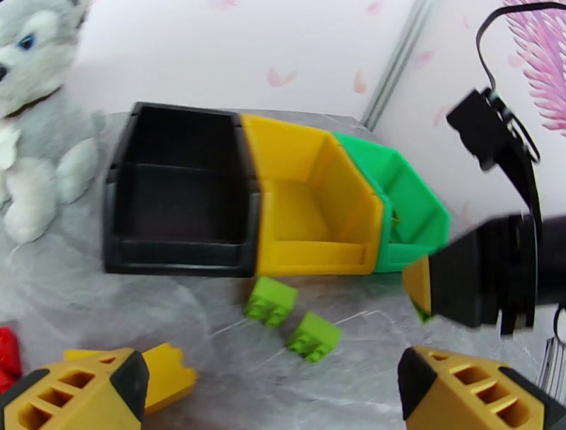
(1) Is the plush located at (42, 141) inside a full-height crop that spans from the image's left edge to the gripper?
Solution: yes
(2) What sign is the black bin located at (177, 250)'s horizontal offset from centre if rightward counts as positive, negative or positive?
Solution: negative
(3) Which side of the green bin located at (417, 211) would you tap to send it toward the middle of the picture, left or right?
Solution: right
(4) When adding a border on one side to centre the black bin located at (177, 250), which side is left without a border, right or left?
Solution: right
